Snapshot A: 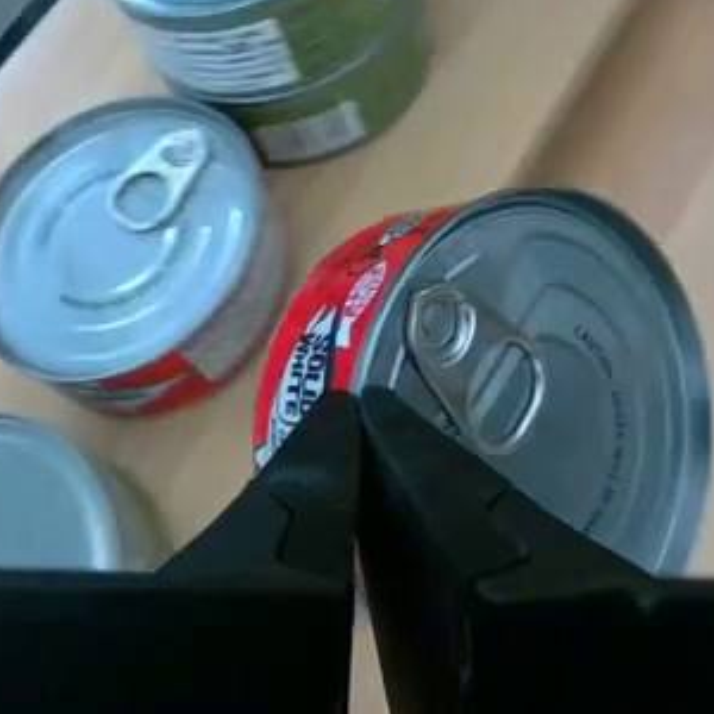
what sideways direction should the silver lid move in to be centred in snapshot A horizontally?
Right
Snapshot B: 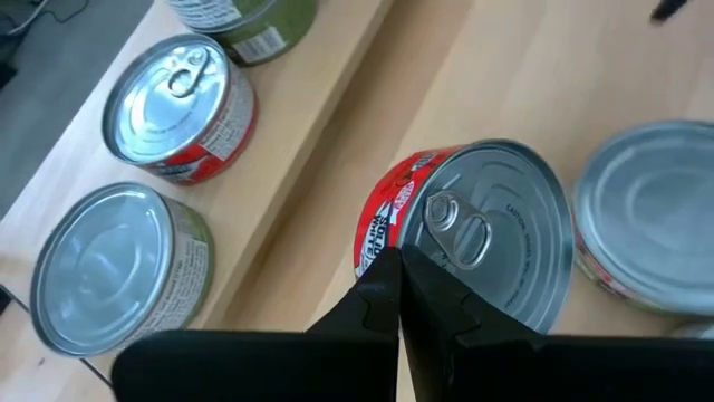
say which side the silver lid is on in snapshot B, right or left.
Right
